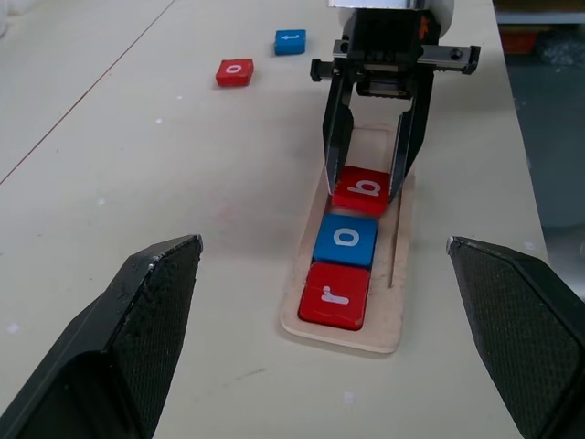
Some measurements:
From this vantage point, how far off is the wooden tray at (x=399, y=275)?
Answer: 7.2 in, roughly.
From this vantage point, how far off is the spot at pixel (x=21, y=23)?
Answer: 16.8 in, roughly.
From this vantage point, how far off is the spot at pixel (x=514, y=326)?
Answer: 2.9 in, roughly.
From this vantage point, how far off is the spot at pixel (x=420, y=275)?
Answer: 7.3 in, roughly.
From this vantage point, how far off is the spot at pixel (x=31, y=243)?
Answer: 8.5 in, roughly.
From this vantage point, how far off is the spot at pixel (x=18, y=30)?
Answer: 16.3 in, roughly.
